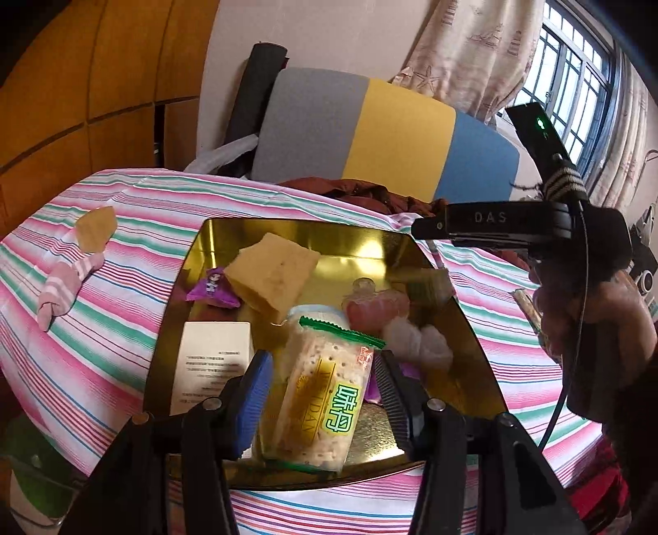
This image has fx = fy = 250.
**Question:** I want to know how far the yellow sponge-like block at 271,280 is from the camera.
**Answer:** 201 mm

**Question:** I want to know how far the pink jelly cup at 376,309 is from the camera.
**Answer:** 236 mm

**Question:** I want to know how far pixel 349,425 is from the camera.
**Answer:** 137 mm

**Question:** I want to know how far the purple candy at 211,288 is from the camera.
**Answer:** 217 mm

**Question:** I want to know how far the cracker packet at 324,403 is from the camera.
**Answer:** 139 mm

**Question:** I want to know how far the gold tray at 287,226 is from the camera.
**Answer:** 304 mm

